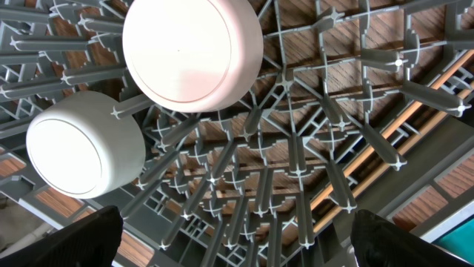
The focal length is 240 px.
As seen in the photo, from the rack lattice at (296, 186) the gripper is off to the left.
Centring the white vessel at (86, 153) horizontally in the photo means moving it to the right.
